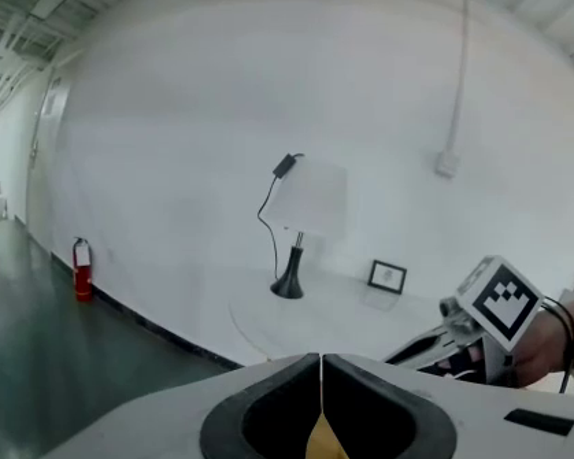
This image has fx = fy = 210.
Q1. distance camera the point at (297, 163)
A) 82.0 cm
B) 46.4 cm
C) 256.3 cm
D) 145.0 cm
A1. B

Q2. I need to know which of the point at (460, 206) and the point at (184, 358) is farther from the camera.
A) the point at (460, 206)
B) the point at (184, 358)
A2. B

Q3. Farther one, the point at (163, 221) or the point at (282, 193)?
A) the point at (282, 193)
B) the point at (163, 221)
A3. B

